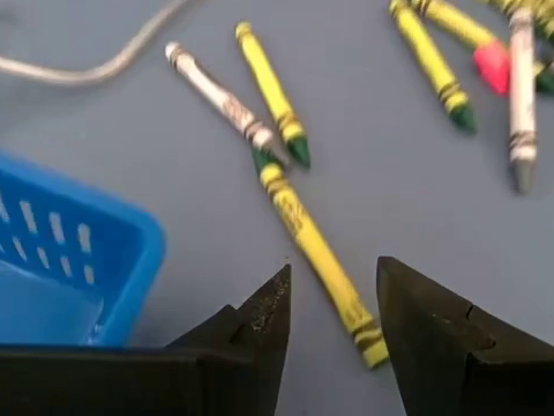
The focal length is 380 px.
The scene depth at the yellow crayon seen at column 316, row 254 is 0.13 m.
The Euclidean distance from the blue basket seen at column 23, row 272 to the yellow crayon seen at column 316, row 254 measures 0.10 m.
The blue basket seen at column 23, row 272 is at a depth of 0.13 m.
The vector from the spot at column 55, row 200 to the spot at column 1, row 231 has a length of 0.04 m.
The spot at column 1, row 231 is at a depth of 0.12 m.
For the spot at column 55, row 200 versus the spot at column 473, row 234, closer to the camera is the spot at column 55, row 200.
Comparing how far the spot at column 53, row 305 and the spot at column 457, row 133 are from the camera, the farther is the spot at column 457, row 133.
